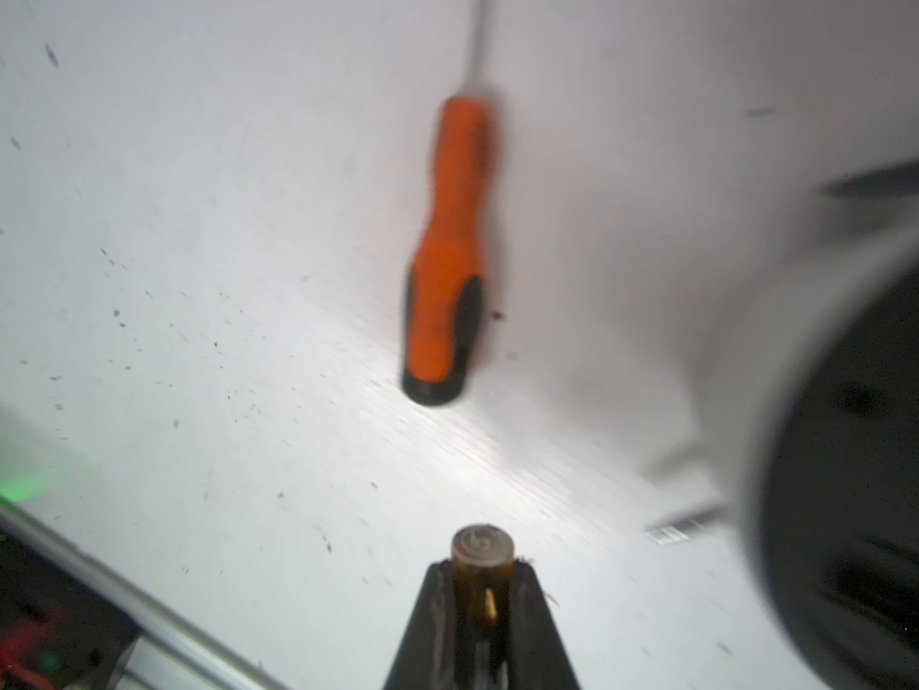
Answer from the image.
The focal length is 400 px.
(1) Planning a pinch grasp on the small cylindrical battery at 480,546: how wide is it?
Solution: 0.011 m
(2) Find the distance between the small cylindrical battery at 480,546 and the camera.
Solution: 0.079 m
